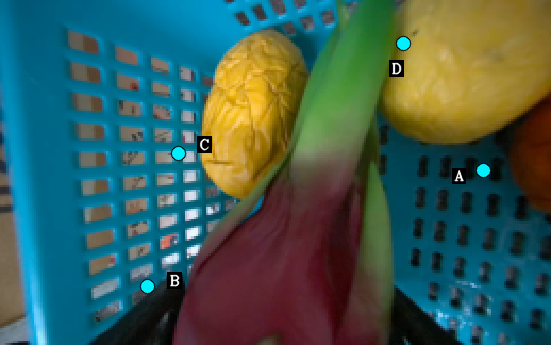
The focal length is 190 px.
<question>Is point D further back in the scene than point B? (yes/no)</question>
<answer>No.</answer>
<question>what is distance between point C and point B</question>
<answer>The distance is about 0.066 m.</answer>
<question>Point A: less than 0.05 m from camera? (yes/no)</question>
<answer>No.</answer>
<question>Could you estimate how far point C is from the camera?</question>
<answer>Around 0.106 m.</answer>
